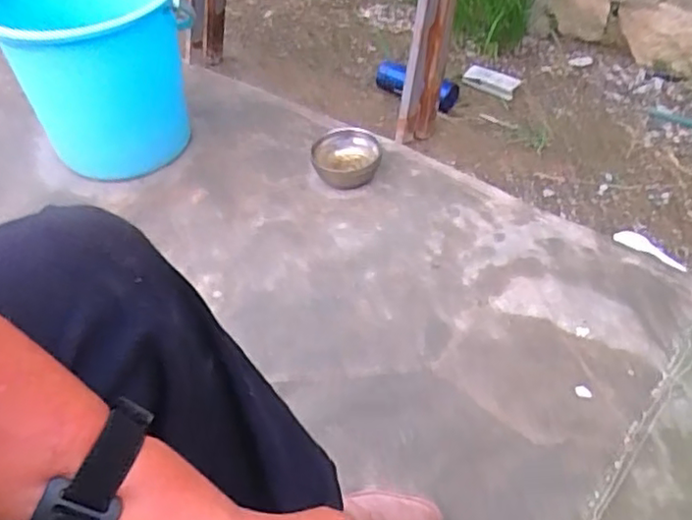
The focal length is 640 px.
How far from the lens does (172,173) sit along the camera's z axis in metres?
1.253

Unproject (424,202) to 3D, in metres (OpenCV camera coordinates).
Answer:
(0.133, -0.096, 1.108)

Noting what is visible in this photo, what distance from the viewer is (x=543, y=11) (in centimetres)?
135.1

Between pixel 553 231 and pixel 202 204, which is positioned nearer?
pixel 553 231

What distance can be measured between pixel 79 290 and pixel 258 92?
115.7 centimetres

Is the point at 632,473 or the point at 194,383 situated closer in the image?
the point at 194,383

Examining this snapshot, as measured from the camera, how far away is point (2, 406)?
0.274 meters

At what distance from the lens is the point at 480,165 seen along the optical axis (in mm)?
1176

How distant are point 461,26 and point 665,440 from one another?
965 mm

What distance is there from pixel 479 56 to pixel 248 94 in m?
0.511

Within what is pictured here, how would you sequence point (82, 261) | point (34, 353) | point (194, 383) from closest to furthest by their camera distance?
point (34, 353) < point (82, 261) < point (194, 383)

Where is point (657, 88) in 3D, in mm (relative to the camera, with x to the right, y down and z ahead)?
(591, -324, 1272)

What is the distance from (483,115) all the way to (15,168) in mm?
971

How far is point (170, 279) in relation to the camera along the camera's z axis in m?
0.417

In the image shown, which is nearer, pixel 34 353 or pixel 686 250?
pixel 34 353

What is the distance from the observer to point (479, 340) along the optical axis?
0.903 m

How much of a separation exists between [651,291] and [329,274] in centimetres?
46.5

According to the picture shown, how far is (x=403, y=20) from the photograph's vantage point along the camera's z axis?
1540 millimetres

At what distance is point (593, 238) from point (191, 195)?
0.702 metres

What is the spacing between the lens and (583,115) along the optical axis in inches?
48.76

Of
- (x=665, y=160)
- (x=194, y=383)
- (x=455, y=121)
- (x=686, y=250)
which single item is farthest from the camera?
(x=455, y=121)

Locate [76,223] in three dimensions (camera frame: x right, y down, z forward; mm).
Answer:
(-168, -23, 395)

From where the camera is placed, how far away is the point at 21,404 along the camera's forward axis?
280 mm
